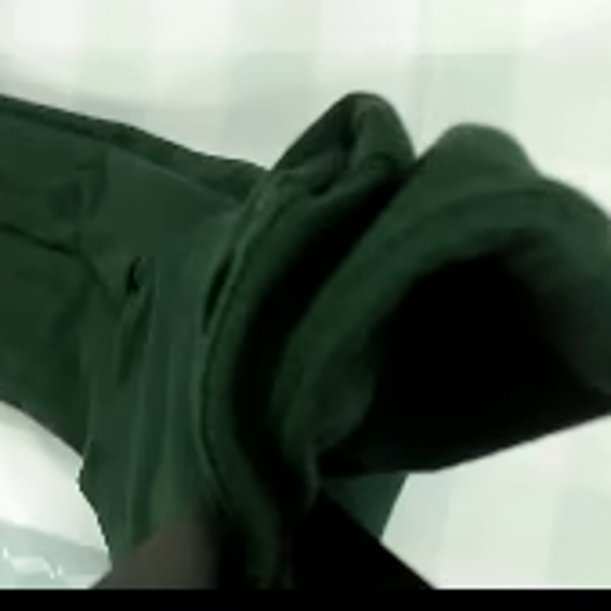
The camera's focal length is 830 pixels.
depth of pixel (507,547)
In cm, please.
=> 31.7 centimetres.
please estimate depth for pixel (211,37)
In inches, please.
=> 13.4 inches.
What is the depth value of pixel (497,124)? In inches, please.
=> 11.9 inches.
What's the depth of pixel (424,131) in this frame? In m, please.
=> 0.313 metres.
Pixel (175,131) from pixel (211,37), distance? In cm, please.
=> 4.1 centimetres.
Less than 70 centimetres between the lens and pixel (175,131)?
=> Yes.
